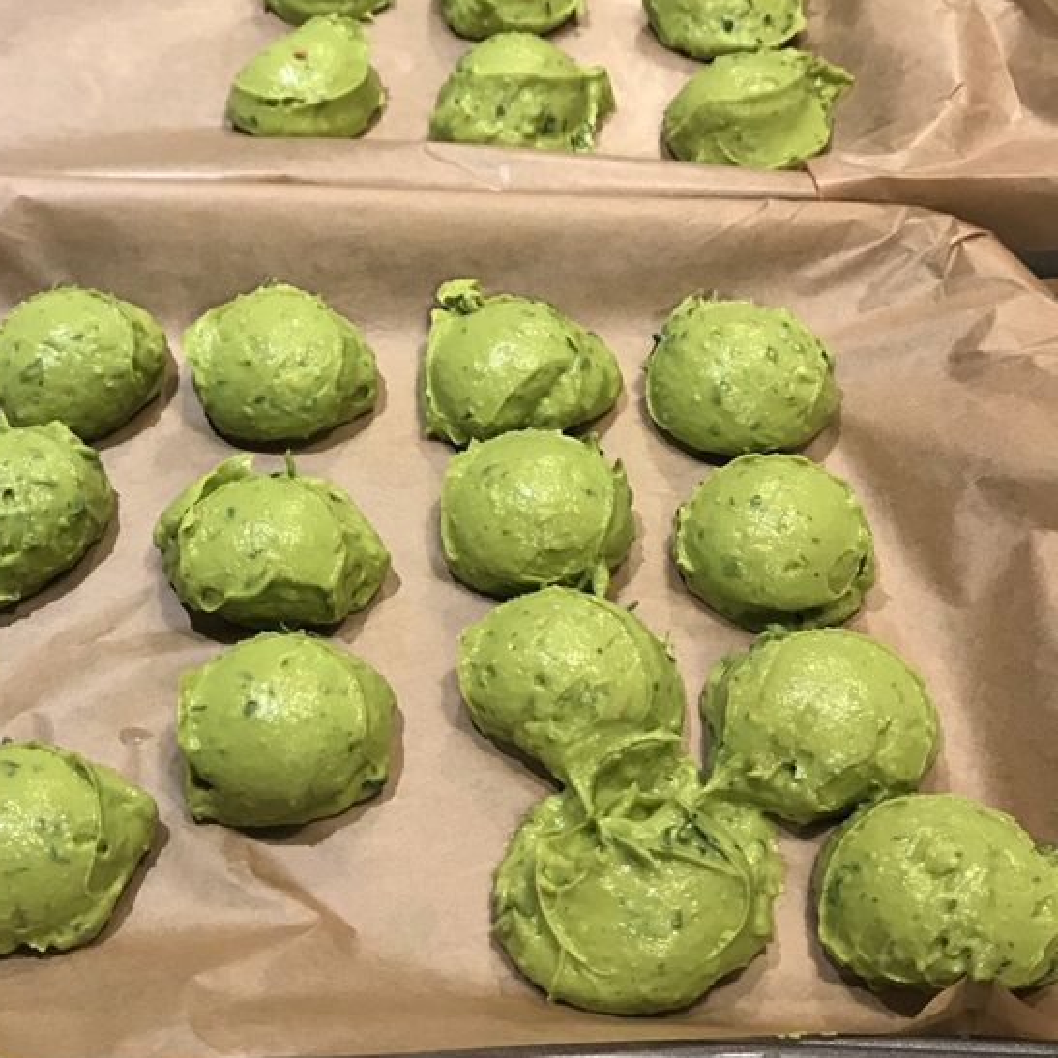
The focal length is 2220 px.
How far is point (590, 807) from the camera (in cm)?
49.4
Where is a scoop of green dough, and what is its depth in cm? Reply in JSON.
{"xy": [635, 886], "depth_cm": 47.8}
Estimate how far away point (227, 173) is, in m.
0.61
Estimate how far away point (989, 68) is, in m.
0.63
